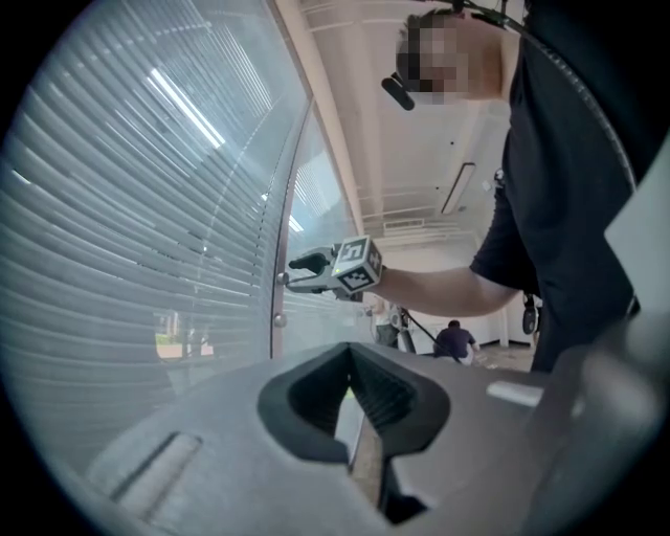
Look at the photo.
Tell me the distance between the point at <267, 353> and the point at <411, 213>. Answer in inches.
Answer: 163.8 in
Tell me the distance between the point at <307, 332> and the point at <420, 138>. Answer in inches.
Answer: 119.7 in
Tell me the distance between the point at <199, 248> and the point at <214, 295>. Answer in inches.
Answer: 3.1 in
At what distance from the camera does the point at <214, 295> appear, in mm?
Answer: 217 mm
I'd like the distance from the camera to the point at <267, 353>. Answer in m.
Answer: 0.302 m
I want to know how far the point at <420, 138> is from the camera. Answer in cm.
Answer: 195.7 cm
